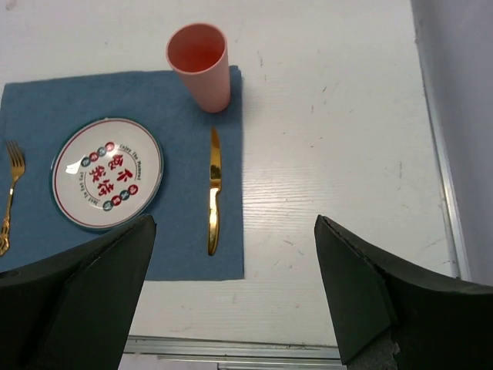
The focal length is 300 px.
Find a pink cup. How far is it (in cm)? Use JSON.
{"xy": [196, 49], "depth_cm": 46.2}
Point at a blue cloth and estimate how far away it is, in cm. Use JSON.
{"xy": [41, 112], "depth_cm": 56.7}
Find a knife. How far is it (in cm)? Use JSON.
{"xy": [214, 173], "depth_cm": 49.6}
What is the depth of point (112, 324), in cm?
10.3
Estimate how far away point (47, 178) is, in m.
0.529
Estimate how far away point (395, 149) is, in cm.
47.9
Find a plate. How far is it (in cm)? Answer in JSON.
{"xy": [106, 169], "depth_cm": 51.9}
